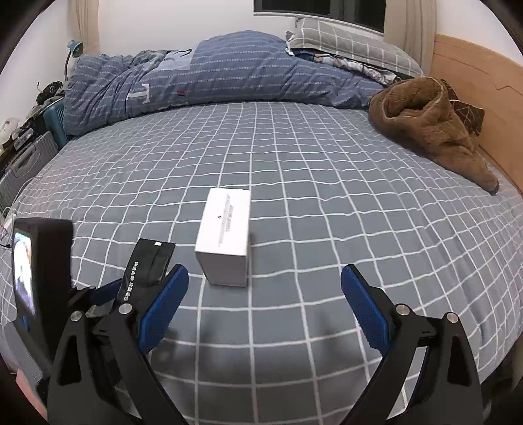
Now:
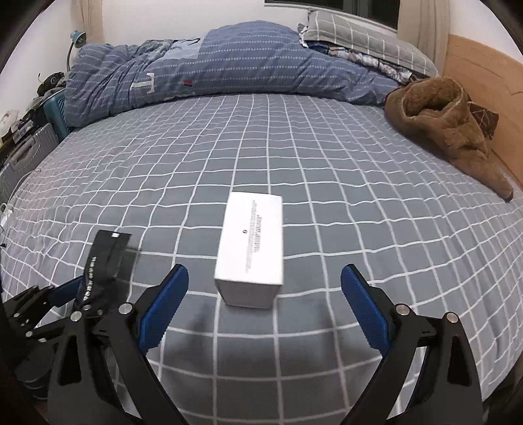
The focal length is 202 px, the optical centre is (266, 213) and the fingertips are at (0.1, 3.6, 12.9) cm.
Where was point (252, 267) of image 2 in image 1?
[223, 242]
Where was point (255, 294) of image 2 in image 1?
[230, 271]
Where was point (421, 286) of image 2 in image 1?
[389, 271]
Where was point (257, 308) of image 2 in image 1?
[234, 286]
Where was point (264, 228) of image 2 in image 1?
[234, 214]
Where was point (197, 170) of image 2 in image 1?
[188, 174]
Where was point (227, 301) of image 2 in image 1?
[210, 280]
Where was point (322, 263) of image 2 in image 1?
[292, 249]
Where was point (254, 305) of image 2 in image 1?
[232, 283]
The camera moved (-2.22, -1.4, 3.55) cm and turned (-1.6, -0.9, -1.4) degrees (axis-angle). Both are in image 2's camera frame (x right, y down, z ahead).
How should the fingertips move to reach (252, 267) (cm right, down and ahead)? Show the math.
Same point in image 1: (223, 242)
Lens distortion: small
Without the rotation = (223, 242) rotated by (1.6, 0.9, 1.4) degrees = (226, 235)
Shift in y = 235 − 267 = -32 px
Pixels from centre = 235 − 213 = 22 px
Depth = (focal length × move down − pixels from centre × move ahead) ÷ shift = (202 × (-1.4) − 22 × 3.55) ÷ (-32) = (-282.8 − 78.1) ÷ (-32) = -360.9 ÷ (-32) = 11.3 cm
Right of the camera = (x − centre x) × depth ÷ focal length = (252 − 266) × 11.3 ÷ 202 = -0.8 cm
Down from the camera = (y − centre y) × depth ÷ focal length = (267 − 213) × 11.3 ÷ 202 = 3.0 cm
From the fingertips = (right, down, depth) − fingertips = (-0.8, 3.0, 11.3) − (0.1, 3.6, 12.9) = (-0.9, -0.6, -1.6) cm
Between the fingers? yes
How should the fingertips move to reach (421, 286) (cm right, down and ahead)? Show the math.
Same point in image 1: (389, 271)
Lens distortion: too large to triangulate
Depth by eye ≈ 15.9 cm
Right of the camera ≈ 16.6 cm
Down from the camera ≈ 7.9 cm
From the fingertips = (right, down, depth) − fingertips = (16.6, 7.9, 15.9) − (0.1, 3.6, 12.9) = (16.5, 4.3, 3.0) cm
Between the fingers? no
